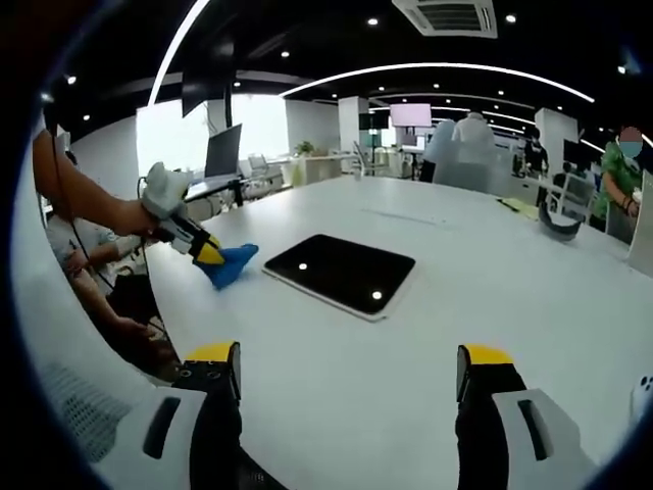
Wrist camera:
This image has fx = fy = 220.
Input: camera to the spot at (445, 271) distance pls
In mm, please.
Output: ~326 millimetres
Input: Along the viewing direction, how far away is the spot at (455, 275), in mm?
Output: ~314 millimetres
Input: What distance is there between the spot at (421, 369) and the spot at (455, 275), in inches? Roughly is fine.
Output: ~7 inches
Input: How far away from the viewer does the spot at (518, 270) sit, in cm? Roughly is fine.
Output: ~30 centimetres
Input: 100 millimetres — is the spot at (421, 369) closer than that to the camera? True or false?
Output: False
